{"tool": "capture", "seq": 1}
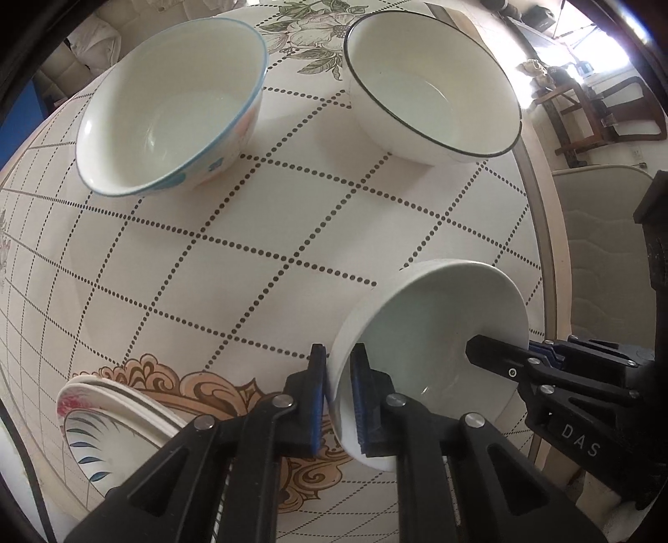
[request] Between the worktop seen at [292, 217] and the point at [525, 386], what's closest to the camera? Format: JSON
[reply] {"value": "point at [525, 386]"}
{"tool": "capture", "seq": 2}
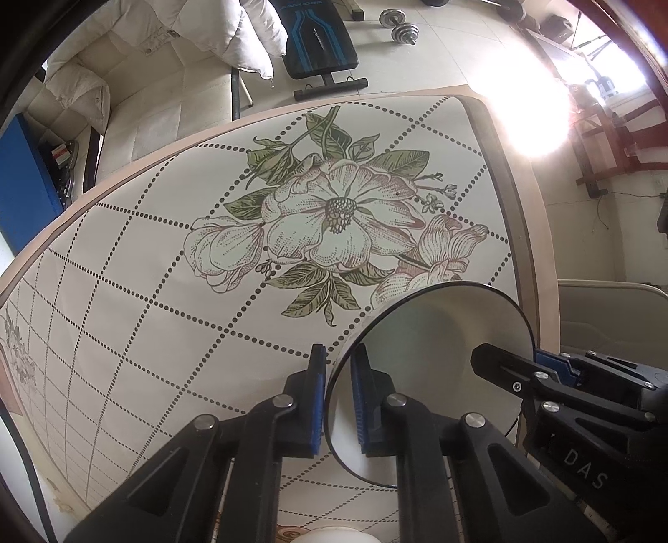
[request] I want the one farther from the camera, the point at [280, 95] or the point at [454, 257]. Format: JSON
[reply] {"value": "point at [280, 95]"}
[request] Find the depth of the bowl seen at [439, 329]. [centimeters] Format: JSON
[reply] {"value_cm": 13.4}
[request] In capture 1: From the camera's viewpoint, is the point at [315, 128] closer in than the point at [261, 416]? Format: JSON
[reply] {"value": false}
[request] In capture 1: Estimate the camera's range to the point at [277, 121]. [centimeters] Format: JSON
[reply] {"value_cm": 13.7}
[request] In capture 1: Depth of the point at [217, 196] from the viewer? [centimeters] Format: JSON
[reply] {"value_cm": 13.7}
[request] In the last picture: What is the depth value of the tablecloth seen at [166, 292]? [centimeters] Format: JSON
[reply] {"value_cm": 14.1}
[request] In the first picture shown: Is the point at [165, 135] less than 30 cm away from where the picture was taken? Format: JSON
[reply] {"value": true}
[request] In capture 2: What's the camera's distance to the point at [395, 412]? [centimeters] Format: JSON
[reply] {"value_cm": 7.0}
